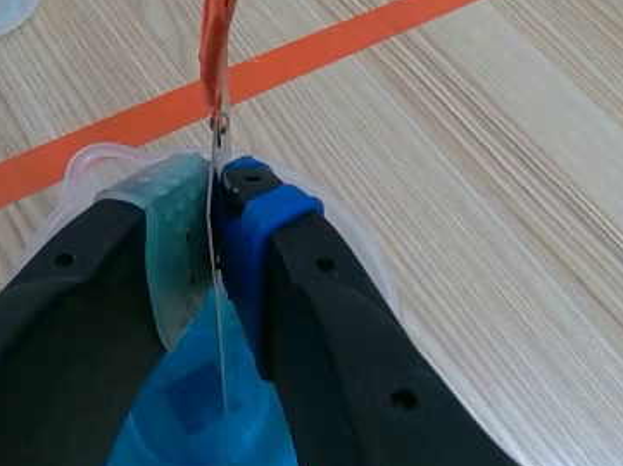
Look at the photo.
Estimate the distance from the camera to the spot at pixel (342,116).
305 mm.
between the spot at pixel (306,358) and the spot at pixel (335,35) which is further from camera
The spot at pixel (335,35).
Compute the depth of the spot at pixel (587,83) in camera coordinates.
343 mm.
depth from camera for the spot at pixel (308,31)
327 mm.
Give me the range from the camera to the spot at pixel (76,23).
304 mm.
